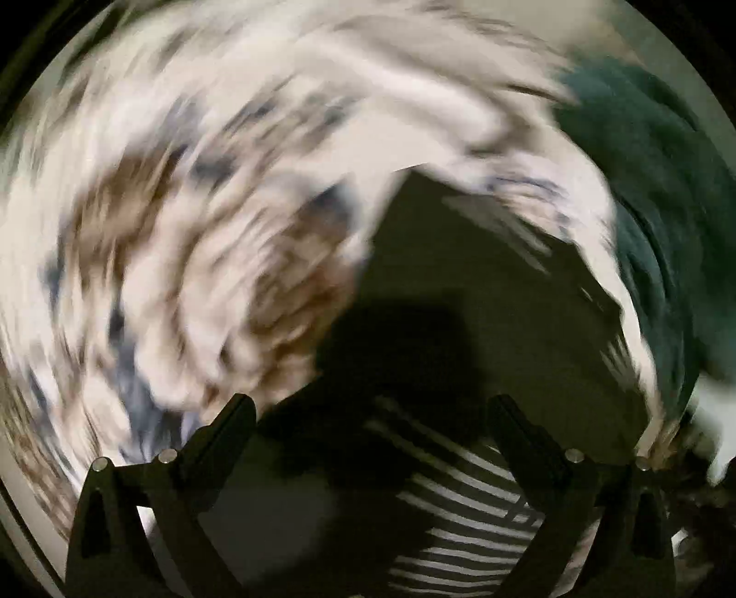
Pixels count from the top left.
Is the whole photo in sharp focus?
No, much of it is blurred, especially toward the left and top.

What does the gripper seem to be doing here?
It seems to be reaching for or handling a piece of fabric, perhaps to fold or tidy it.

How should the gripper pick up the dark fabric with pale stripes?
Pinch a loose edge or fold gently and lift slowly, so it doesn't also grab the fabric underneath.

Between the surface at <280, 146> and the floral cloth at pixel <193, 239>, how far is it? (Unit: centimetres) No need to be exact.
12

